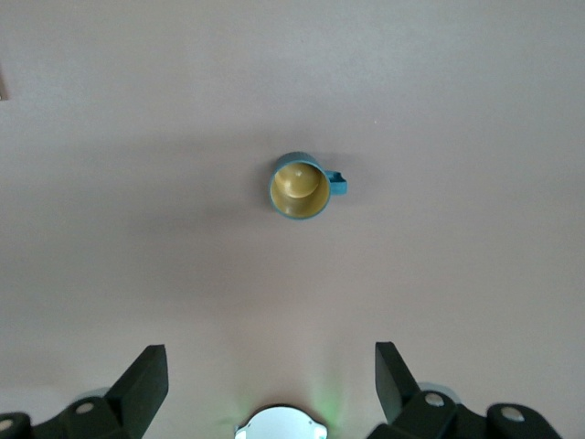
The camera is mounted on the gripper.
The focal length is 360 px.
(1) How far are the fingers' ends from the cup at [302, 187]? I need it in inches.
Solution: 15.9 in
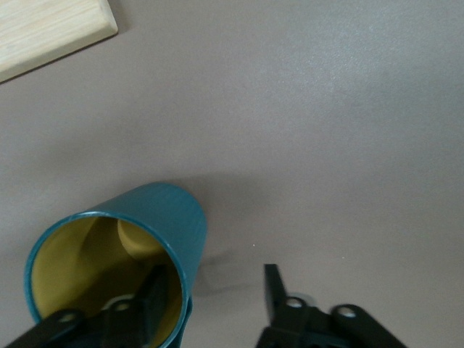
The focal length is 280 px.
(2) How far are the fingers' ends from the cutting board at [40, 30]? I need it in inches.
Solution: 7.9 in
